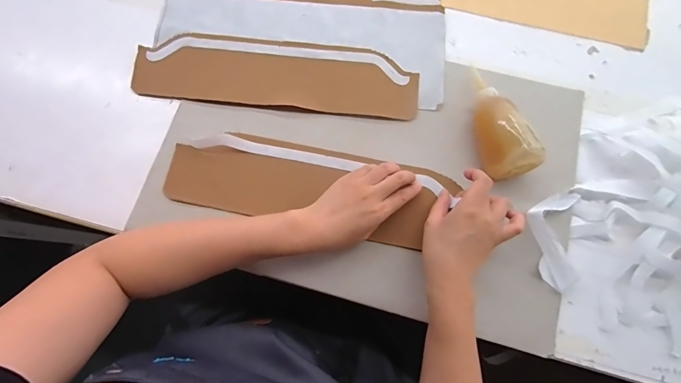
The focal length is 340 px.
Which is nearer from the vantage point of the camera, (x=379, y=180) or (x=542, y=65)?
(x=379, y=180)

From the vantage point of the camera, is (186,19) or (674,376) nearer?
(674,376)

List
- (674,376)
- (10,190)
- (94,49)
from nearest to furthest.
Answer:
(674,376) → (10,190) → (94,49)

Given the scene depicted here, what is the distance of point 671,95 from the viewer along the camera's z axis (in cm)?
47.8

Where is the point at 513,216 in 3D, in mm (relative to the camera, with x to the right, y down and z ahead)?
(202, 29, 402)

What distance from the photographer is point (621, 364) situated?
15.96 inches

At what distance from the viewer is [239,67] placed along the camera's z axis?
504mm

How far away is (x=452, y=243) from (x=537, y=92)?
11.03 inches

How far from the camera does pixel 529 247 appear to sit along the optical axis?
0.437 metres

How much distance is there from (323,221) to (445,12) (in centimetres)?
37.8

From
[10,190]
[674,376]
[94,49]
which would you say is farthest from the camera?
[94,49]

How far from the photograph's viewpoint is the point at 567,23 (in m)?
0.520

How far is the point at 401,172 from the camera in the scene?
41.6 cm

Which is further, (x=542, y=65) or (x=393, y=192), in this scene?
(x=542, y=65)

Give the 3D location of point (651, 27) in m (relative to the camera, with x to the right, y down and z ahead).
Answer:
(0.472, -0.249, 0.520)

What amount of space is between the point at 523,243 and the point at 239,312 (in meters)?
0.437

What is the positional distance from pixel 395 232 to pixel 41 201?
0.469 m

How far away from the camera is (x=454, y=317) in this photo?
36.2 cm

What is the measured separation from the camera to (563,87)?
0.494 m

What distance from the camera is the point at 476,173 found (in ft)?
1.342

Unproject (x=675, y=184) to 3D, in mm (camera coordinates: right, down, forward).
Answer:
(408, -9, 419)

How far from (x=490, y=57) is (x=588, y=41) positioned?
151 mm

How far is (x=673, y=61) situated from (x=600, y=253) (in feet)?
1.024
